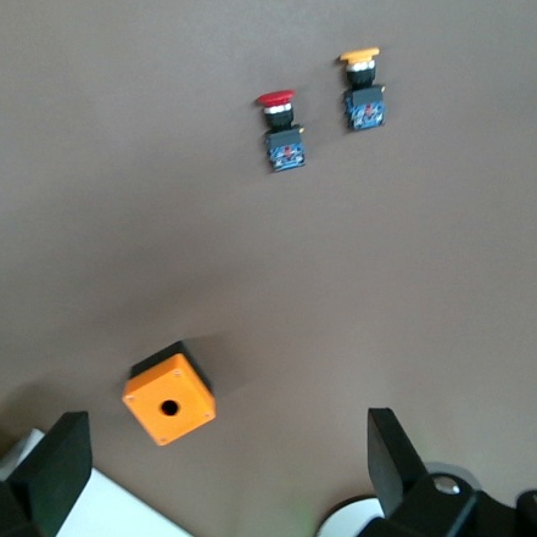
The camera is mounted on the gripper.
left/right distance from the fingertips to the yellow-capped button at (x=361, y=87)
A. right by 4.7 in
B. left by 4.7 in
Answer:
A
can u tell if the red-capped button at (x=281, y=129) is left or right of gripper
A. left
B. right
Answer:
B
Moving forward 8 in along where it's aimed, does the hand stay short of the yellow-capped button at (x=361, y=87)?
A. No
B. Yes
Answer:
B
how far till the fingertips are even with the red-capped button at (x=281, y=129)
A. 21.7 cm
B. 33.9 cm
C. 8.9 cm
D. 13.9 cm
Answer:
B
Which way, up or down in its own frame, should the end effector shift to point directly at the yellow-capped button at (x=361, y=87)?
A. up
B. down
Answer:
A
